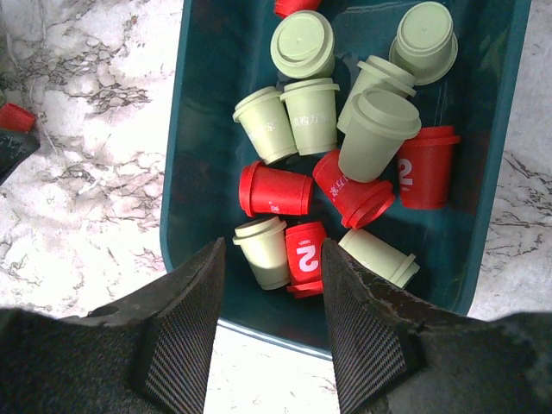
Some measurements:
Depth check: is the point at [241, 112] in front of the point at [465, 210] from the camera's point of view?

No

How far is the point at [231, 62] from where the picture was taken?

22.4 centimetres

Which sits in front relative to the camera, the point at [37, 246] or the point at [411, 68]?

The point at [411, 68]

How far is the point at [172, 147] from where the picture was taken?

19.2 centimetres

